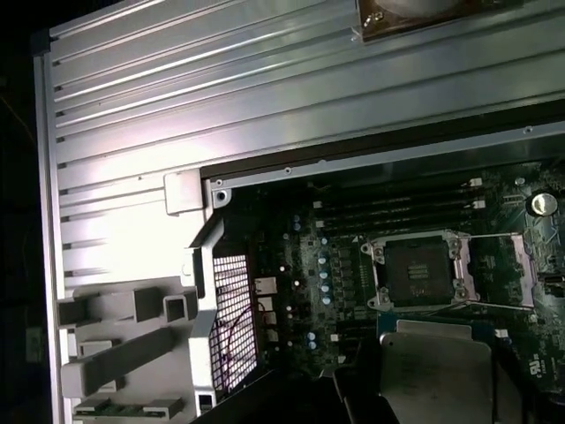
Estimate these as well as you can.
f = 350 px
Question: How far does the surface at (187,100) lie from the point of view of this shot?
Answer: The depth is 17.0 in.

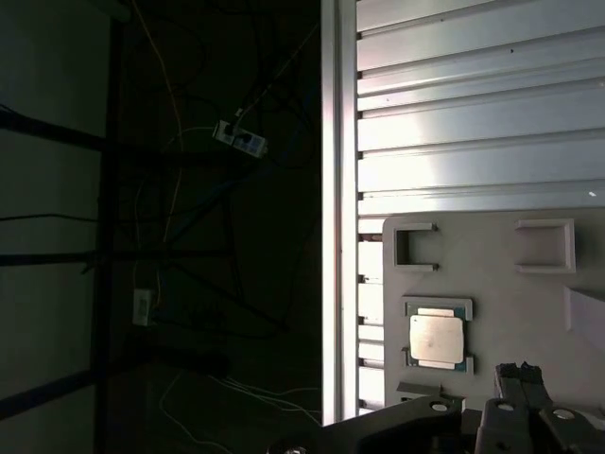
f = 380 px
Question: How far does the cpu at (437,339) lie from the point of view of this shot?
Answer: The depth is 11.8 in.

